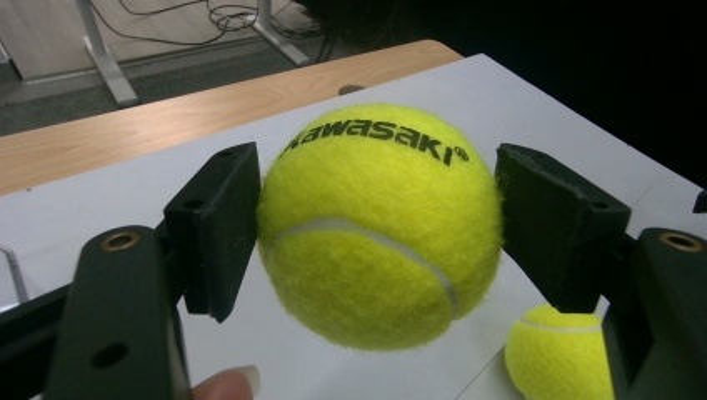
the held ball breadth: 5 cm
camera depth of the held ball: 7 cm
